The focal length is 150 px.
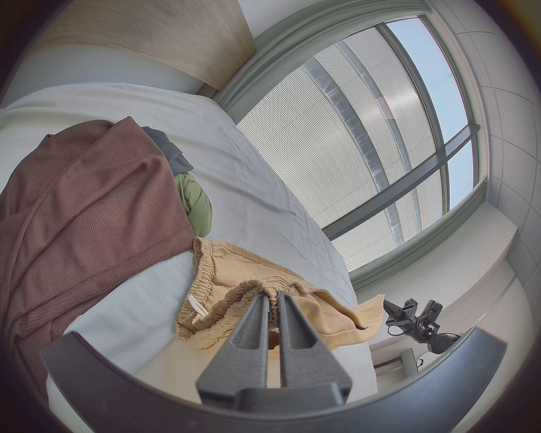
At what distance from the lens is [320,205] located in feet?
4.466

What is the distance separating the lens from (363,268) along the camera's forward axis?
1.575 meters

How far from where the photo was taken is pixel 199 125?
1.566 feet

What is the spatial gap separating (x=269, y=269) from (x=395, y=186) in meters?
1.564

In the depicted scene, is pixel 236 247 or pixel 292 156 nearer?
pixel 236 247

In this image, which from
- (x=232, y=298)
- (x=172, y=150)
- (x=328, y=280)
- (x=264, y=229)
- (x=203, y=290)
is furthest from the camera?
(x=328, y=280)

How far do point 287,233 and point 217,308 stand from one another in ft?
1.648

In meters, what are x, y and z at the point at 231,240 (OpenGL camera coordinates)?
(-0.090, -0.054, -0.328)

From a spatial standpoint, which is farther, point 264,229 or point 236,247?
point 264,229

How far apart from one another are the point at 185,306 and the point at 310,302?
0.142 meters

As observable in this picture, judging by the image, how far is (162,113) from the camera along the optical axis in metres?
0.318

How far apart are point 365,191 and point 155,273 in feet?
5.196

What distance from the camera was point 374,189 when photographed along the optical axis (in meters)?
1.250

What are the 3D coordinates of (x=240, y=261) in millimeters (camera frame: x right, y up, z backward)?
(-56, -84, -264)

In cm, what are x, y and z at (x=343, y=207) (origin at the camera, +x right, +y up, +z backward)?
(72.7, 9.5, -137.0)

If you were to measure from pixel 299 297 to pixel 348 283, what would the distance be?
131.3 cm

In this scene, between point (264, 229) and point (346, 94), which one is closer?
point (264, 229)

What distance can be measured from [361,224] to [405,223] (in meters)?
0.621

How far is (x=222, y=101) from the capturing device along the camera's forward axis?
0.833m

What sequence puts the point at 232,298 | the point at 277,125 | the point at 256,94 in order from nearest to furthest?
the point at 232,298, the point at 256,94, the point at 277,125

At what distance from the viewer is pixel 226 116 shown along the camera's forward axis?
2.725 feet

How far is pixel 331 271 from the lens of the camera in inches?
33.98

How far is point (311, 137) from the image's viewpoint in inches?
41.07
